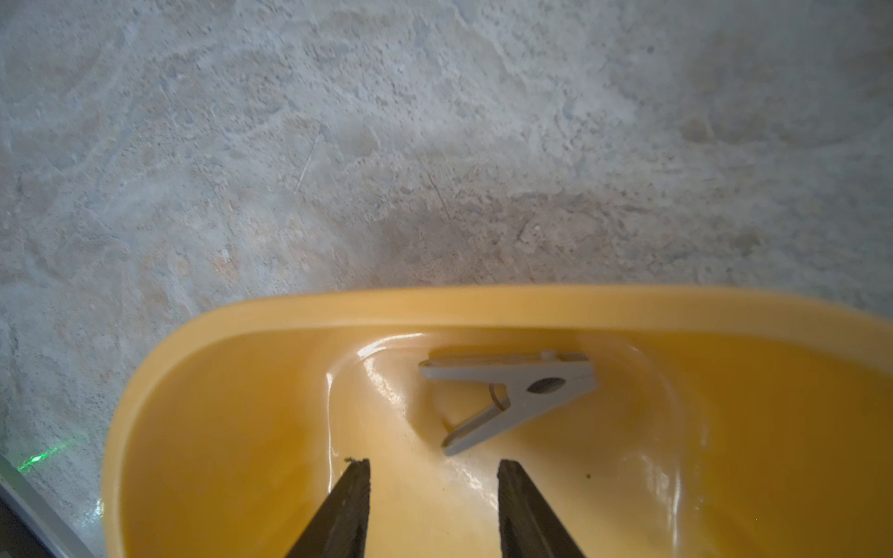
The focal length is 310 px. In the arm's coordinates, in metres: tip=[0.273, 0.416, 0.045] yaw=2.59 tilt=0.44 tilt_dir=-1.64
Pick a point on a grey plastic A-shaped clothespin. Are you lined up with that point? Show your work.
Grey plastic A-shaped clothespin: at (547, 378)
Where the gripper would land: (447, 438)
Gap right in the picture ≈ 0.033 m
Gap up in the picture ≈ 0.024 m
Picture right, in the arm's axes = (cos(yaw), sin(yaw)) = (cos(2.59), sin(2.59)) = (-0.852, 0.524)
Picture up, in the arm's axes = (-sin(yaw), cos(yaw)) = (-0.524, -0.852)
Move = gap right × picture right + gap up × picture up = 0.033 × (-0.852, 0.524) + 0.024 × (-0.524, -0.852) = (-0.041, -0.003) m
Goal = tip + move = (0.273, 0.416) + (-0.041, -0.003) = (0.232, 0.413) m
Length of the move = √((-0.041)² + (-0.003)²) = 0.041 m
Lined up (within 0.02 m)? 0.041 ≥ 0.02, so no
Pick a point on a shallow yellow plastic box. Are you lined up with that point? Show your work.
Shallow yellow plastic box: at (723, 450)
Where the gripper would land: (447, 438)
Gap right in the picture ≈ 0.082 m
Gap up in the picture ≈ 0.009 m, ignoring height (the point only appears below the landing spot because of the viewpoint)
Picture right, in the arm's axes = (cos(yaw), sin(yaw)) = (cos(2.59), sin(2.59)) = (-0.852, 0.524)
Picture up, in the arm's axes = (-sin(yaw), cos(yaw)) = (-0.524, -0.852)
Move = gap right × picture right + gap up × picture up = 0.082 × (-0.852, 0.524) + 0.009 × (-0.524, -0.852) = (-0.075, 0.035) m
Goal = tip + move = (0.273, 0.416) + (-0.075, 0.035) = (0.198, 0.451) m
Length of the move = √((-0.075)² + 0.035²) = 0.083 m
Lined up (within 0.02 m)? 0.083 ≥ 0.02, so no
